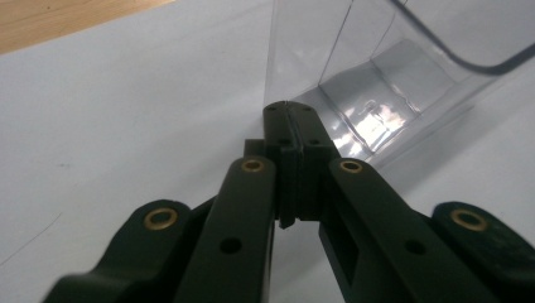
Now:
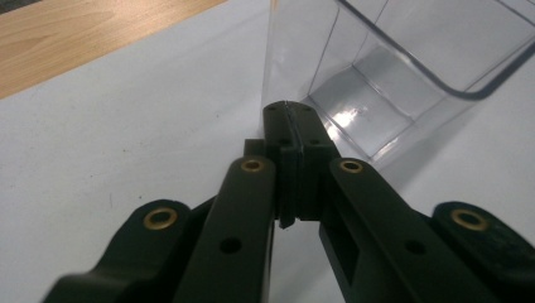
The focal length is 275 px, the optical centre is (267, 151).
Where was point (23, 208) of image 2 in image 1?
[237, 63]
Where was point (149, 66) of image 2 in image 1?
out of view
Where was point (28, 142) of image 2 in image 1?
[231, 18]
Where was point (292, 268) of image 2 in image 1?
[453, 135]
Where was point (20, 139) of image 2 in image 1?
[225, 16]
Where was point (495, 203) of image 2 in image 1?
out of view
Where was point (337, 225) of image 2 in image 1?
on the gripper
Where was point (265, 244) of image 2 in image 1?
on the gripper
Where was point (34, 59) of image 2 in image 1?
out of view
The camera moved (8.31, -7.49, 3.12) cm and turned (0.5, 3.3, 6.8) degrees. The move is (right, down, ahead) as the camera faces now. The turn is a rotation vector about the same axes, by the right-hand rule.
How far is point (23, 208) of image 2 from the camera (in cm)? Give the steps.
Same point in image 1: (237, 63)
Lens distortion: small
With the camera's turn undone = (237, 63) rotated by (-0.5, -3.3, -6.8) degrees = (211, 70)
Disparity in x = 211 − 23 = 188 px
Pixels from centre = 211 − 267 = -56 px
Depth = (focal length × move right − pixels from centre × move ahead) ÷ disparity = (275 × 8.31 − (-56) × 3.12) ÷ 188 = (2285.25 − (-174.72)) ÷ 188 = 2459.97 ÷ 188 = 13.1 cm
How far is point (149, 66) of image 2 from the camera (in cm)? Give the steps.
Same point in image 1: out of view, so can't triangulate
Depth ≈ 16.9 cm
